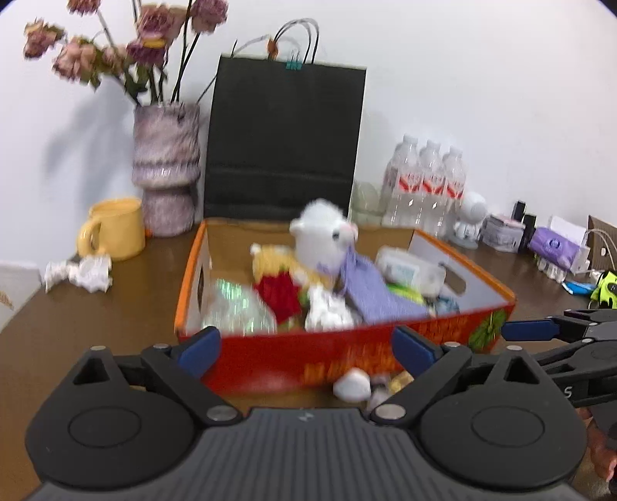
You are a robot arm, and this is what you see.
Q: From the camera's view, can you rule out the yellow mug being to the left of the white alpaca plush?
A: no
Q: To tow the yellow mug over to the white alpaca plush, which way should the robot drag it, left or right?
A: right
